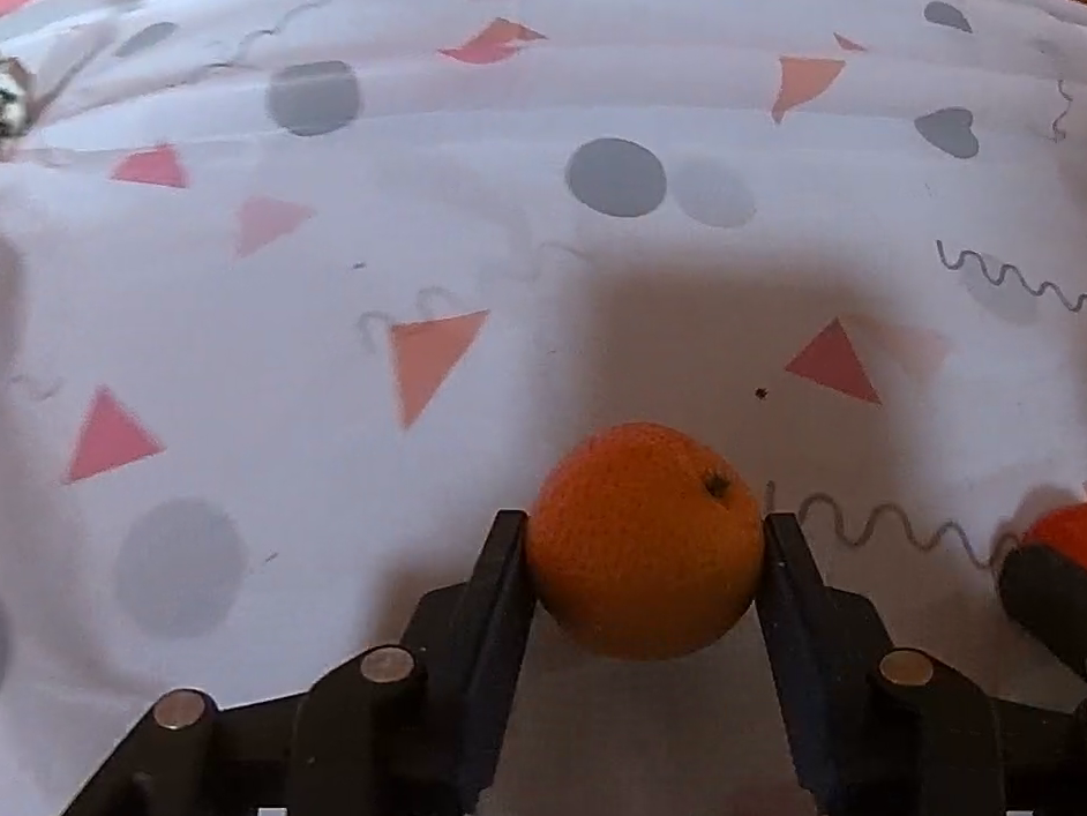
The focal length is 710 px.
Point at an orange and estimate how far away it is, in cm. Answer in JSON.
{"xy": [645, 536], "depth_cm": 9.6}
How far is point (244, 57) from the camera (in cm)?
22.3
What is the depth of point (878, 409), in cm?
17.4
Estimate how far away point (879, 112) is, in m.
0.242
